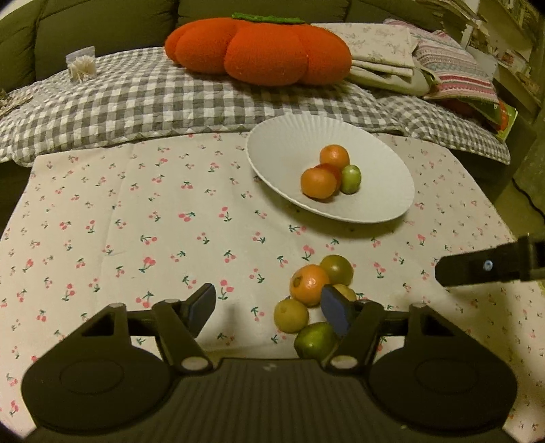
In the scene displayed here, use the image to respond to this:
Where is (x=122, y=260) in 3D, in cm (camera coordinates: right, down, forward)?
(-14.1, 3.0, 21.3)

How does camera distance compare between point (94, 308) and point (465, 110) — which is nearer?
point (94, 308)

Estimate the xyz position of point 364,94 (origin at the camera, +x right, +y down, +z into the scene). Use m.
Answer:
(0.212, -0.299, 0.477)

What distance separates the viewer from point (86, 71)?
369mm

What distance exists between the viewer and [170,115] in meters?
0.33

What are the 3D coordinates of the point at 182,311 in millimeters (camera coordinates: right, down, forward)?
(-37, 35, 100)

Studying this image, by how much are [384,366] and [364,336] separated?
0.02 meters

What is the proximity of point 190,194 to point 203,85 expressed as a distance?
0.686 ft

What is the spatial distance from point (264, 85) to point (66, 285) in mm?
384

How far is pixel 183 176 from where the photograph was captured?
0.29 m

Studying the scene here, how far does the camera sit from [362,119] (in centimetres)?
41.0

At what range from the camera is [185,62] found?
338 mm

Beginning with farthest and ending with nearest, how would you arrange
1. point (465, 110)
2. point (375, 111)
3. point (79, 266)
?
1. point (465, 110)
2. point (375, 111)
3. point (79, 266)

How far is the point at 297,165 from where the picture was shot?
0.32 meters

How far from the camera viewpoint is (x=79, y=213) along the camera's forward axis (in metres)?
0.24

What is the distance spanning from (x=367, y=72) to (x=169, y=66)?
0.47m

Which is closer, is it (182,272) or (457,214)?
(182,272)

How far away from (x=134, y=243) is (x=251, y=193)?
0.14m

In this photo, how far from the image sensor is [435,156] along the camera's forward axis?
16.24 inches

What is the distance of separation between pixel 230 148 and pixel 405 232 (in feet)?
0.84

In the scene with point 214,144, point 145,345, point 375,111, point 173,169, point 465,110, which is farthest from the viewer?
point 465,110

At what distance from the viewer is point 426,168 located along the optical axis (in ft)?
1.29

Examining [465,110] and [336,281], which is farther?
[465,110]
